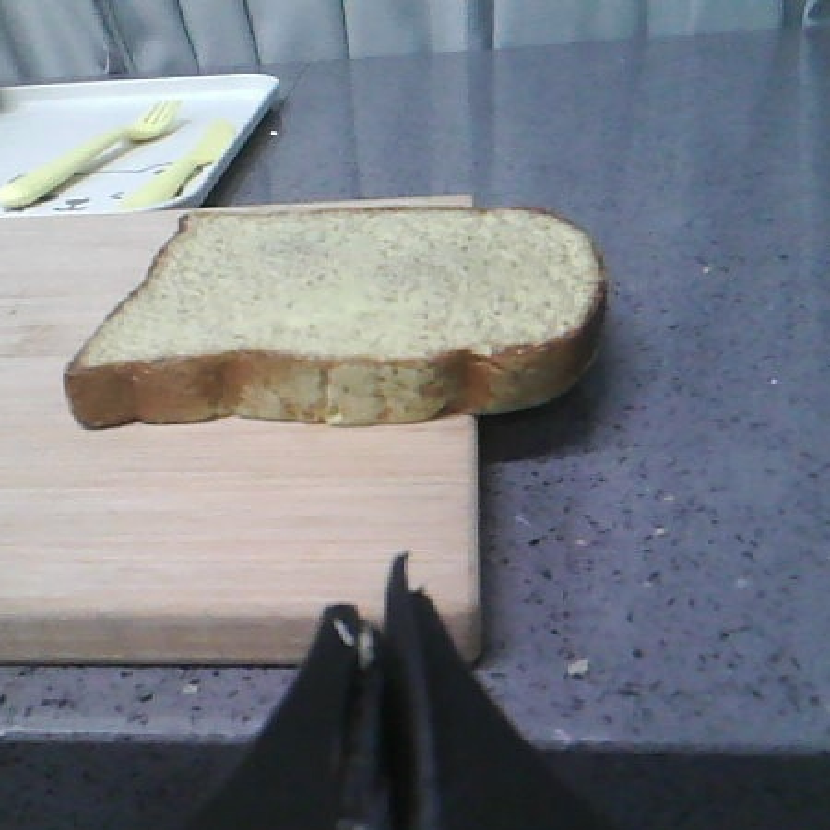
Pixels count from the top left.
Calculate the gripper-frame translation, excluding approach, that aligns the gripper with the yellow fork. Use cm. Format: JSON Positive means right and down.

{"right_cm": -15.6, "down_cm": -3.3}

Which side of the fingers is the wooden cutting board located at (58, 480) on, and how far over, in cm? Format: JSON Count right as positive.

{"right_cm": -8.0}

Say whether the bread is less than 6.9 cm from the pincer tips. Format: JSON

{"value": false}

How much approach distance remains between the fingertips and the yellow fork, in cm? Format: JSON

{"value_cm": 41.0}

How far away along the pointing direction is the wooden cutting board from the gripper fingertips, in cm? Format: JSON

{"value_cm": 10.9}

